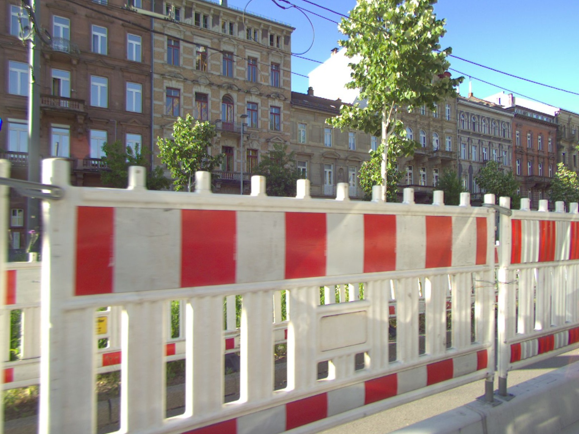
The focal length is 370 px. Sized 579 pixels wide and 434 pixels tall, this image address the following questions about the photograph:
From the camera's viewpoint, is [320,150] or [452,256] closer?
[452,256]

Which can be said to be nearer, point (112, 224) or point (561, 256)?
point (561, 256)

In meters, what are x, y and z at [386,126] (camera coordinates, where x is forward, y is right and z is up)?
(6.57, 1.69, 1.51)

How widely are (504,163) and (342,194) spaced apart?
28.8m

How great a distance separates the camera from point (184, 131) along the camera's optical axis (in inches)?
526

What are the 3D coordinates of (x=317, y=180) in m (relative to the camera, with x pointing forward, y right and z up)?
(35.52, 2.60, 3.32)

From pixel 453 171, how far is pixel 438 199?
3232 millimetres

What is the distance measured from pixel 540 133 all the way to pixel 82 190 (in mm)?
61910

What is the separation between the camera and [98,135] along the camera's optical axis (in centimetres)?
2600

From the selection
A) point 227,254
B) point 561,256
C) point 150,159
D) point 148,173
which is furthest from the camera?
point 150,159

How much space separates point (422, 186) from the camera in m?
41.6

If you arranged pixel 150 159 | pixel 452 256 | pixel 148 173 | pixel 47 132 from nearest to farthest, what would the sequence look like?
pixel 452 256 < pixel 148 173 < pixel 47 132 < pixel 150 159

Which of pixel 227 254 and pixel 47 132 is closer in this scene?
pixel 227 254

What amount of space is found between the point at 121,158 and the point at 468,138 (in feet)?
139

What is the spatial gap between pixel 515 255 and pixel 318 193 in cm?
3346

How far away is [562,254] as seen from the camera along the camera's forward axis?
102 inches

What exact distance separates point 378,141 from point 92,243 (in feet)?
79.4

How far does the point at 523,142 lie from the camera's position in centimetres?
5503

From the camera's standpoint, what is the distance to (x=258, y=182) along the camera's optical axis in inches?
1220

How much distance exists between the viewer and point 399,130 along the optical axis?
19.5 ft

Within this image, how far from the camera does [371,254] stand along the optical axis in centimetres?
170

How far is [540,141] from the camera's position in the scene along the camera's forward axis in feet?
189

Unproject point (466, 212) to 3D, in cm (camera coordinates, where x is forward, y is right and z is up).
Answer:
(4776, 2231, 59)
